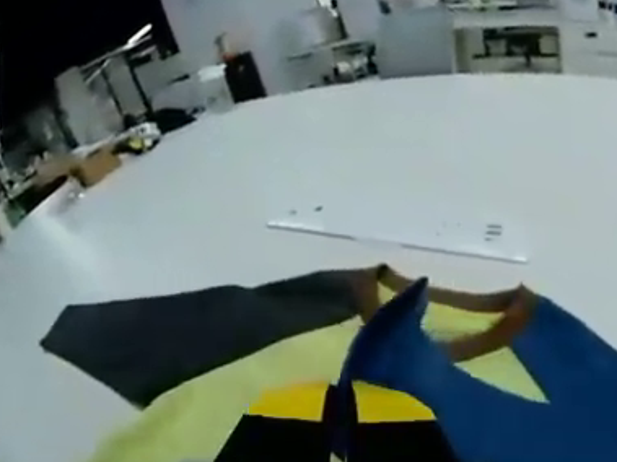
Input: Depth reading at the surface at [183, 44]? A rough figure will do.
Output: 110 inches.
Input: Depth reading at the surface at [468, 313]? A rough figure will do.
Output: 9 inches.
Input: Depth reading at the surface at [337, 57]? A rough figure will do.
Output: 116 inches.
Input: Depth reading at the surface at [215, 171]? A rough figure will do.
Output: 26 inches.
